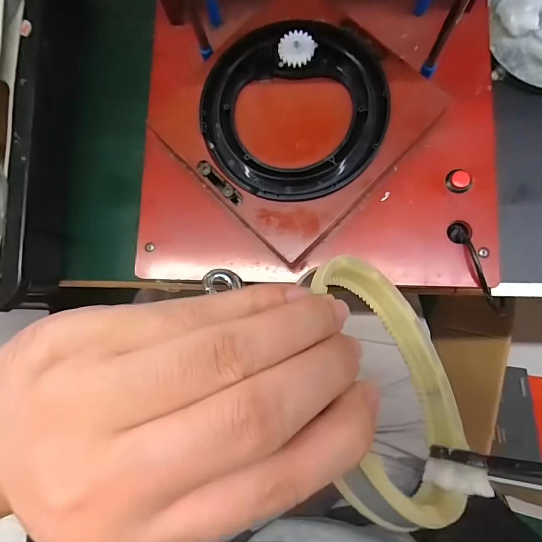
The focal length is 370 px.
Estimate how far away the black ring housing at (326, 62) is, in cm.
26.1
